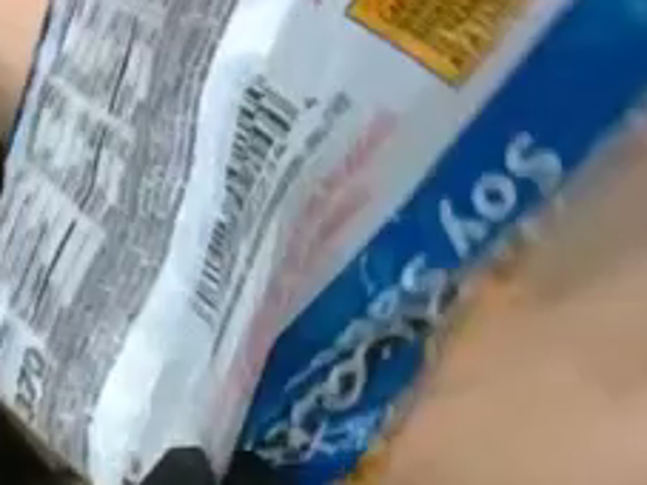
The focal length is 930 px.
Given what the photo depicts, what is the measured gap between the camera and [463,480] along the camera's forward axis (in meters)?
0.23

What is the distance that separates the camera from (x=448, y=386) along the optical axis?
220 mm

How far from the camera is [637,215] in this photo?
0.20m

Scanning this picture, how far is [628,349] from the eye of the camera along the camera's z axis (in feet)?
0.67

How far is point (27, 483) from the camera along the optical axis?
26.4 cm
